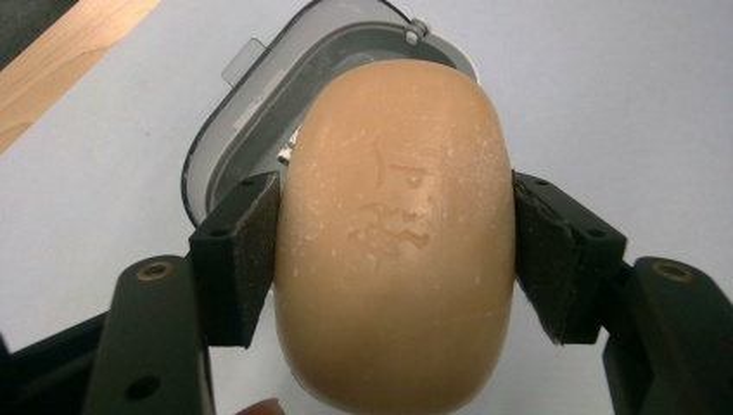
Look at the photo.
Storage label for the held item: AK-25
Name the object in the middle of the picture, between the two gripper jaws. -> It is a bar of soap.
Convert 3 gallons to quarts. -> 12 quarts
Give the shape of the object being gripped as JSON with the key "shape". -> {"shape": "rounded oblong"}
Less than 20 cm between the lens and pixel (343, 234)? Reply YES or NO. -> YES
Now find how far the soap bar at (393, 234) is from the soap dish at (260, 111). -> 11 cm
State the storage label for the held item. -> AK-25
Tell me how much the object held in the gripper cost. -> Can't tell from the photo.
